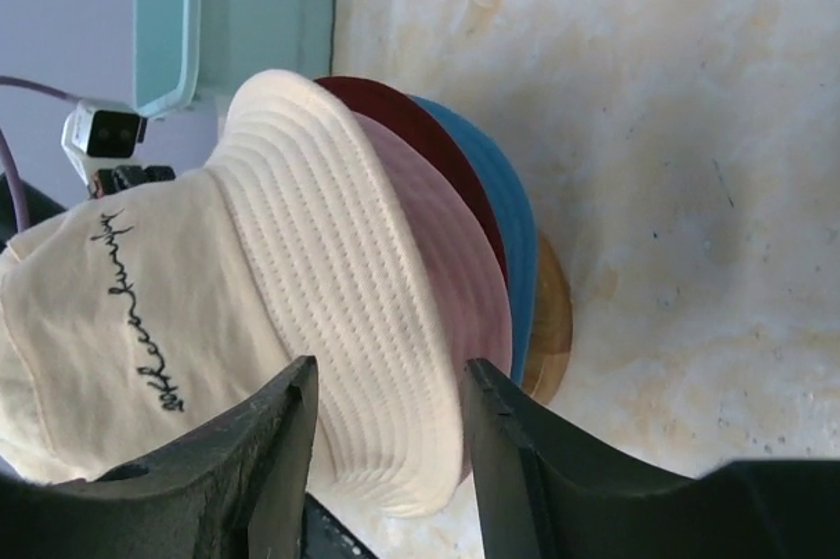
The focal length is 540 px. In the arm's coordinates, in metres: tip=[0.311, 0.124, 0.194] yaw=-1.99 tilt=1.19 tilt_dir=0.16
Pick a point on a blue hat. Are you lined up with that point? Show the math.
Blue hat: at (515, 215)
Where the gripper would land if lowered vertically: (694, 336)
Offset right in the picture ≈ -0.050 m
Offset up in the picture ≈ 0.056 m
Picture right, in the arm's axes = (cos(yaw), sin(yaw)) = (cos(-1.99), sin(-1.99)) = (-0.407, -0.913)
Picture up, in the arm's axes = (-sin(yaw), cos(yaw)) = (0.913, -0.407)
Move = offset right × picture right + offset up × picture up = -0.050 × (-0.407, -0.913) + 0.056 × (0.913, -0.407) = (0.071, 0.023) m
Goal = tip + move = (0.311, 0.124) + (0.071, 0.023) = (0.382, 0.147) m
Length of the move = √(0.071² + 0.023²) = 0.075 m
Lined up (within 0.02 m)? 0.075 ≥ 0.02, so no
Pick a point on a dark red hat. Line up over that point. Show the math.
Dark red hat: at (378, 98)
Where the gripper would land if lowered vertically: (694, 336)
Offset right in the picture ≈ -0.086 m
Offset up in the picture ≈ 0.109 m
Picture right, in the arm's axes = (cos(yaw), sin(yaw)) = (cos(-1.99), sin(-1.99)) = (-0.407, -0.913)
Picture up, in the arm's axes = (-sin(yaw), cos(yaw)) = (0.913, -0.407)
Move = offset right × picture right + offset up × picture up = -0.086 × (-0.407, -0.913) + 0.109 × (0.913, -0.407) = (0.135, 0.034) m
Goal = tip + move = (0.311, 0.124) + (0.135, 0.034) = (0.446, 0.158) m
Length of the move = √(0.135² + 0.034²) = 0.139 m
Lined up already (within 0.02 m)? 0.139 ≥ 0.02, so no
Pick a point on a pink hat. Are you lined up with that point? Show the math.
Pink hat: at (469, 277)
Where the gripper would land if lowered vertically: (694, 336)
Offset right in the picture ≈ -0.041 m
Offset up in the picture ≈ 0.026 m
Picture right, in the arm's axes = (cos(yaw), sin(yaw)) = (cos(-1.99), sin(-1.99)) = (-0.407, -0.913)
Picture up, in the arm's axes = (-sin(yaw), cos(yaw)) = (0.913, -0.407)
Move = offset right × picture right + offset up × picture up = -0.041 × (-0.407, -0.913) + 0.026 × (0.913, -0.407) = (0.040, 0.027) m
Goal = tip + move = (0.311, 0.124) + (0.040, 0.027) = (0.351, 0.151) m
Length of the move = √(0.040² + 0.027²) = 0.048 m
Lined up (within 0.02 m)? 0.048 ≥ 0.02, so no
